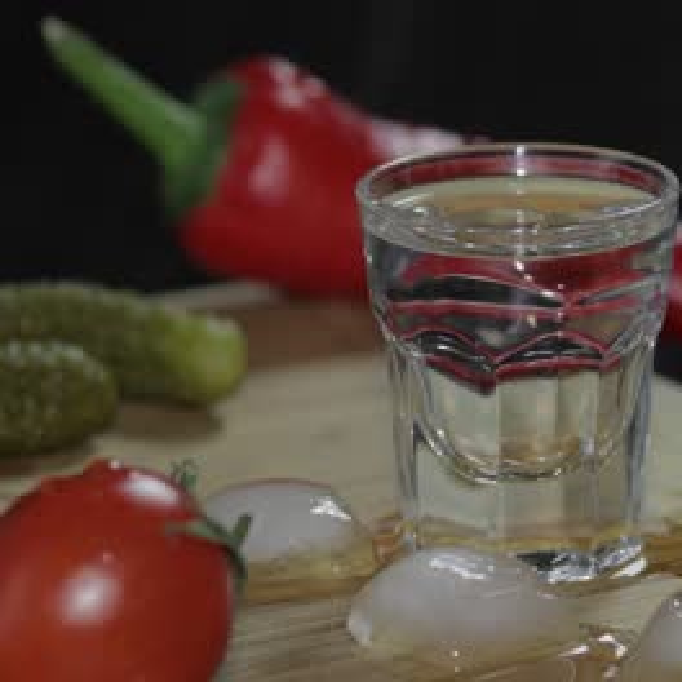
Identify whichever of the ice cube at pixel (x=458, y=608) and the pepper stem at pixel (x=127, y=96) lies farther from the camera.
Of the ice cube at pixel (x=458, y=608) and the pepper stem at pixel (x=127, y=96), the camera is farther from the pepper stem.
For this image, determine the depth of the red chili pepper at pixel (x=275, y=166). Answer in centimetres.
In camera coordinates, the red chili pepper at pixel (x=275, y=166) has a depth of 71.9 cm.
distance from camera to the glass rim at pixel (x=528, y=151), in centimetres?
The glass rim at pixel (x=528, y=151) is at a depth of 58.0 cm.
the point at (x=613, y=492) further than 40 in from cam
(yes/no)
No
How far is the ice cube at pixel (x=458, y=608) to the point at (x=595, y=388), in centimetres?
The ice cube at pixel (x=458, y=608) and the point at (x=595, y=388) sit about 4.8 cm from each other.
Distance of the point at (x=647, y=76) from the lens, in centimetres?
Measured from the camera, the point at (x=647, y=76) is 84.6 cm away.
